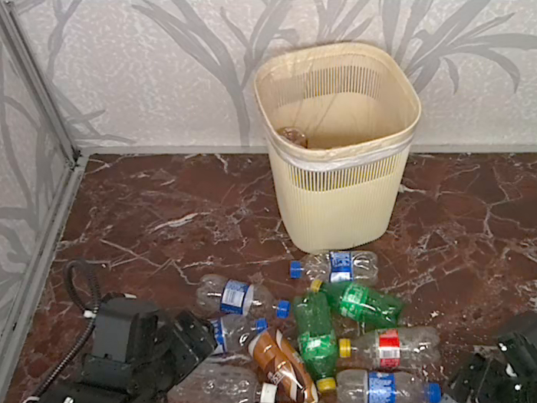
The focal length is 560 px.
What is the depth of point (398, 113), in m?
0.972
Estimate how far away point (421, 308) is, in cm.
99.8
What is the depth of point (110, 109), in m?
1.197
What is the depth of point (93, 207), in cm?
114.6
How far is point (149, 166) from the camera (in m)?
1.221
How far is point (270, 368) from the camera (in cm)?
86.9
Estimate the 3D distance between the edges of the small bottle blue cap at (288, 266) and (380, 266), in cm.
16.5
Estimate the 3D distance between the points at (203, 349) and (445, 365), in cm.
42.0
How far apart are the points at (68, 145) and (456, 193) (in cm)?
84.9
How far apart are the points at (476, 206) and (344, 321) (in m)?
0.382
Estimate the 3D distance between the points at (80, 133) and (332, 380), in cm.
78.1
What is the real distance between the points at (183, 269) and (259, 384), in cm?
29.2
